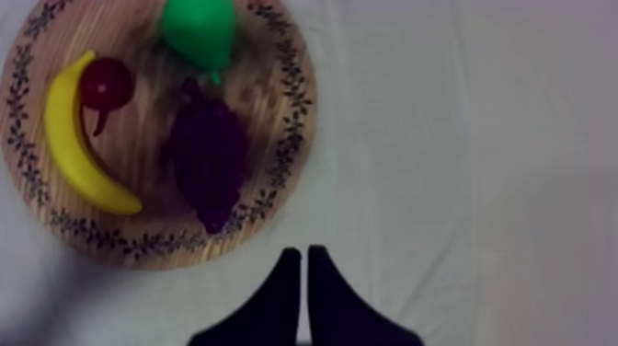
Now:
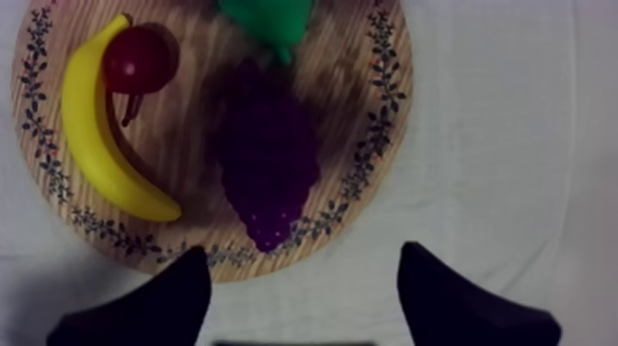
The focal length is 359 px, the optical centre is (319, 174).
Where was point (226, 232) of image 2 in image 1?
[180, 222]
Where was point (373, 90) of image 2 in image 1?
[285, 100]
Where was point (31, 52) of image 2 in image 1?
[16, 80]
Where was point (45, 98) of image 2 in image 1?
[27, 116]
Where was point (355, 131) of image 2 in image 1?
[274, 132]
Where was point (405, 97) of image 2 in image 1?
[311, 102]
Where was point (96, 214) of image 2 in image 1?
[70, 214]
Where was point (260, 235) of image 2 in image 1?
[208, 219]
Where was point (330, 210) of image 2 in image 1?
[262, 197]
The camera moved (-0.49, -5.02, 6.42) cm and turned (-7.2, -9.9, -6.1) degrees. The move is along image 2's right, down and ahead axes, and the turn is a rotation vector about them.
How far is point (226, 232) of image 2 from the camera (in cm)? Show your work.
In image 1: (180, 222)
Lens distortion: too large to triangulate
Estimated depth ≈ 25.9 cm
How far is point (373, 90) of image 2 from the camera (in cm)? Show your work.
In image 1: (285, 100)
Lens distortion: small
Without the rotation = (285, 100) rotated by (7.2, 9.9, 6.1) degrees = (358, 51)
Shift in y = 51 − 90 = -39 px
Pixels from centre = 51 − 174 = -123 px
Depth = (focal length × move down − pixels from centre × move ahead) ÷ shift = (359 × (-5.02) − (-123) × 6.42) ÷ (-39) = (-1802.18 − (-789.66)) ÷ (-39) = -1012.52 ÷ (-39) = 26.0 cm
